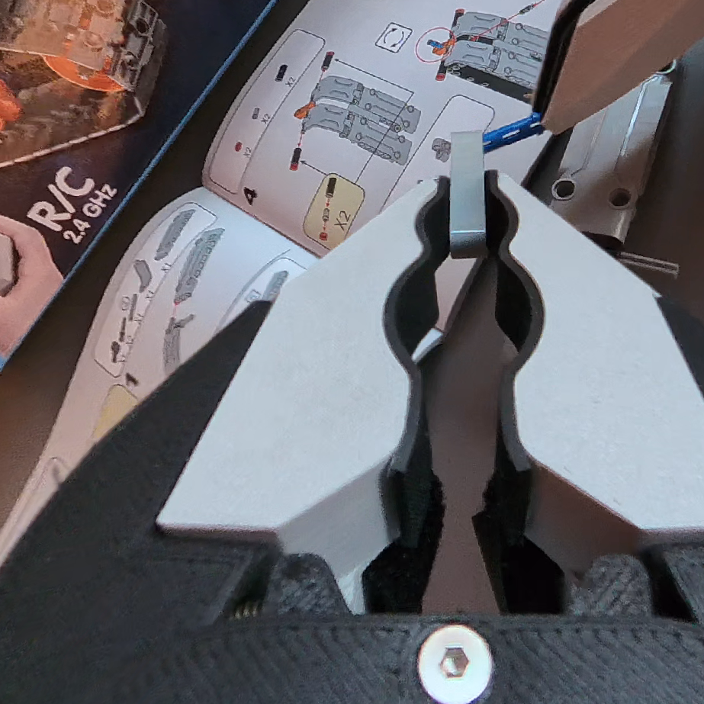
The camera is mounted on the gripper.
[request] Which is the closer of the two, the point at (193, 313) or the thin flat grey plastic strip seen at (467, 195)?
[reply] The thin flat grey plastic strip seen at (467, 195) is the nearer one.
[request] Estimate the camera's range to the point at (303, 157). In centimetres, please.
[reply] The point at (303, 157) sits about 22.2 centimetres away.
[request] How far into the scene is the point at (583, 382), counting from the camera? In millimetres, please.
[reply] About 78 millimetres from the camera.
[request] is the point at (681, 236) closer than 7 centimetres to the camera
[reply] No
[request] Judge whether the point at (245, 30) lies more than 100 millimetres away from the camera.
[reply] Yes
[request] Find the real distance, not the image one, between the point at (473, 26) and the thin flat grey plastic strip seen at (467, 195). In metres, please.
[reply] 0.107 metres or so.
